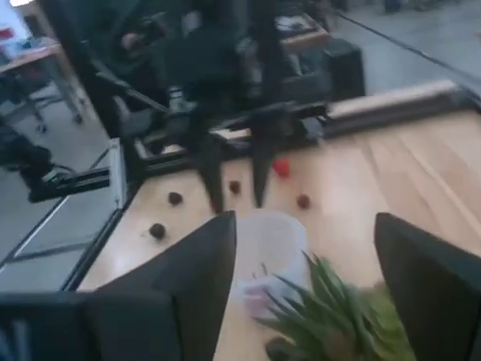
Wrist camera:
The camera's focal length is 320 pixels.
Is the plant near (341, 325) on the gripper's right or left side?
I'm going with right.
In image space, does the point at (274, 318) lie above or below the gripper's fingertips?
The point at (274, 318) appears below the gripper's fingertips in the camera image.
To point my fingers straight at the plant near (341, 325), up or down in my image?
Down, in the image.
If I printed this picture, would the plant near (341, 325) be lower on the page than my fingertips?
Yes.
